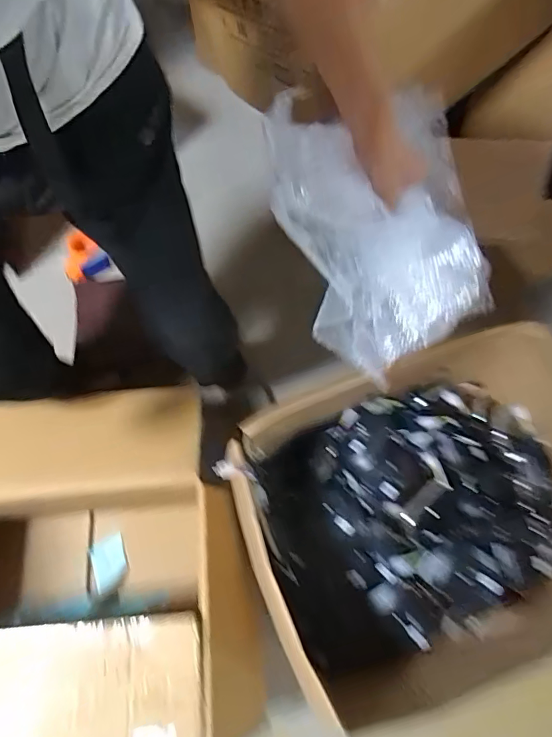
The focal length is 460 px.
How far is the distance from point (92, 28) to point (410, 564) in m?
0.96

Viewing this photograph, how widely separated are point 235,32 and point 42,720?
118.4 cm

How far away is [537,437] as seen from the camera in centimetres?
97.1

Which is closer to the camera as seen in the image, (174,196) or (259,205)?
(174,196)

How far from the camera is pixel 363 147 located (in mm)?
559

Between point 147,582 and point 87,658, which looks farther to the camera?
point 147,582

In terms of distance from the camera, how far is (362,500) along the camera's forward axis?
95.1 centimetres

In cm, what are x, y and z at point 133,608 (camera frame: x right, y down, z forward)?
(-30.0, 50.3, 96.3)

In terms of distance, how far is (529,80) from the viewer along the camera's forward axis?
0.88 meters

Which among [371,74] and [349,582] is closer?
[371,74]

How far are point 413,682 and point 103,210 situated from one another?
104.0 centimetres

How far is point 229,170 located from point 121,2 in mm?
692

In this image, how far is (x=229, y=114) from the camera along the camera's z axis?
3.684 ft

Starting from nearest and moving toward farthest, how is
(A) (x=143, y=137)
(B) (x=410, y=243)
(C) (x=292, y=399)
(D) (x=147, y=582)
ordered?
(A) (x=143, y=137)
(B) (x=410, y=243)
(D) (x=147, y=582)
(C) (x=292, y=399)

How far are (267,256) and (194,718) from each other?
0.95m

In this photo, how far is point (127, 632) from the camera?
720mm

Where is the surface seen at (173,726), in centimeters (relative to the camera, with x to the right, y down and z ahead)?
(-15.1, 52.5, 67.5)

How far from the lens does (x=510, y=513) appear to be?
0.94m

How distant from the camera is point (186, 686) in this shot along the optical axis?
69.0cm

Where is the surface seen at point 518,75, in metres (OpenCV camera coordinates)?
(0.466, -0.563, 0.882)

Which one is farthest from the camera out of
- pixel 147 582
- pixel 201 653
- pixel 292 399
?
pixel 292 399

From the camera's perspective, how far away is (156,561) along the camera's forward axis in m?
1.02

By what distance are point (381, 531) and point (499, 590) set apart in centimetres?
23.1
